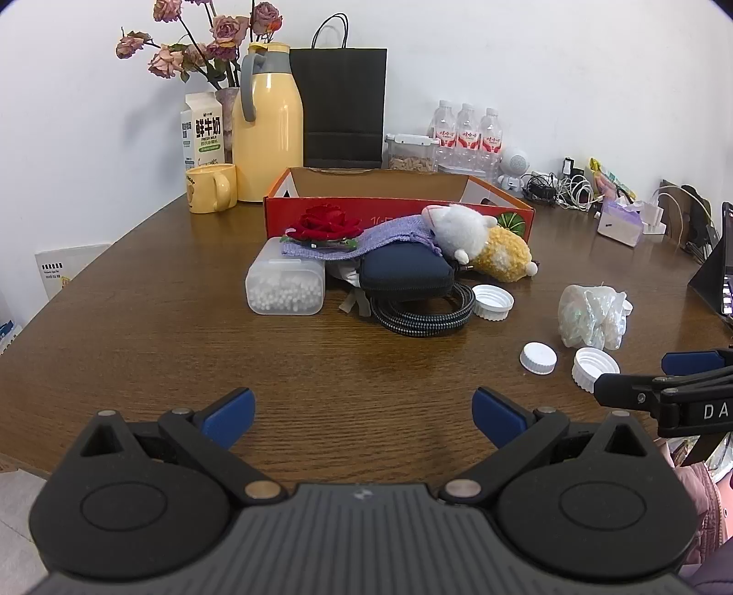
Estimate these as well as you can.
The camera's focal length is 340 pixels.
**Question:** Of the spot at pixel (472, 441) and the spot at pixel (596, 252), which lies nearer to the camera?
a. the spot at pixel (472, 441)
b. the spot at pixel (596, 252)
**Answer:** a

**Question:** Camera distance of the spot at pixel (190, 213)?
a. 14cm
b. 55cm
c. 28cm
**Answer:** b

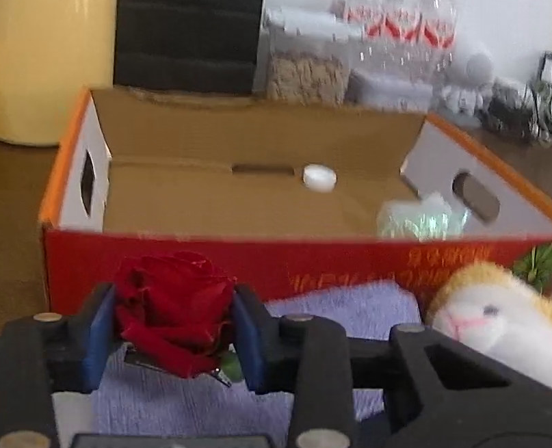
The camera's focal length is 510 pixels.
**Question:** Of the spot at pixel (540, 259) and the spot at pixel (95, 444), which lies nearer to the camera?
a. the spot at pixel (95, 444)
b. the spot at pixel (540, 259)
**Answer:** a

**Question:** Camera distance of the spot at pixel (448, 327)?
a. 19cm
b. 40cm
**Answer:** a

